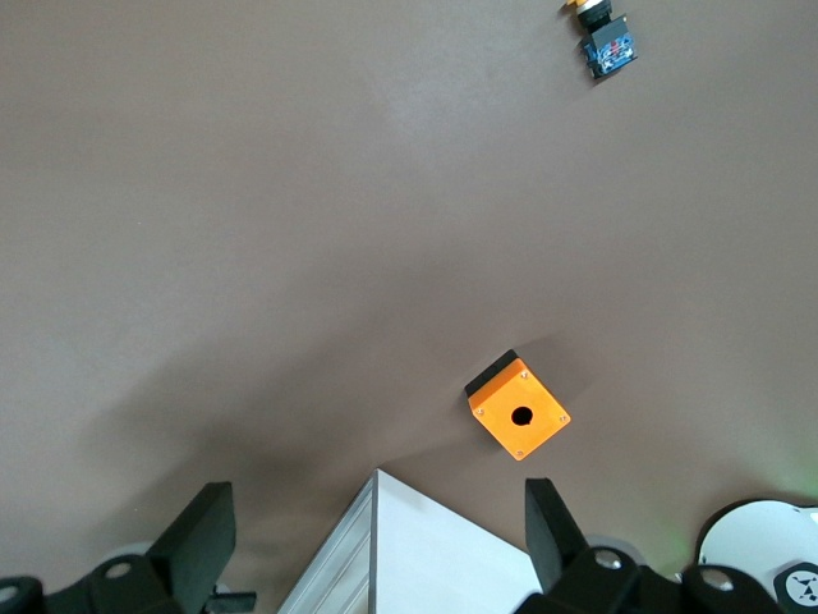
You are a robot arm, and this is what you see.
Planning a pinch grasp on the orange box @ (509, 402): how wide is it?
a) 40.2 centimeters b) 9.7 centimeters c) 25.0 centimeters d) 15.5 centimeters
b
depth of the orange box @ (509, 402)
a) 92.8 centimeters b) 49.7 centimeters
b
